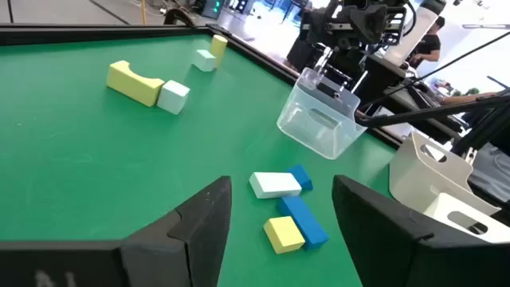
Which side of the yellow arch block located at column 140, row 88 would you tap to send it toward the middle of the picture, left or right? left
If the image were flipped so that up becomes down, which side of the blue block located at column 292, row 207 would the yellow arch block located at column 140, row 88 be on, right or left? left
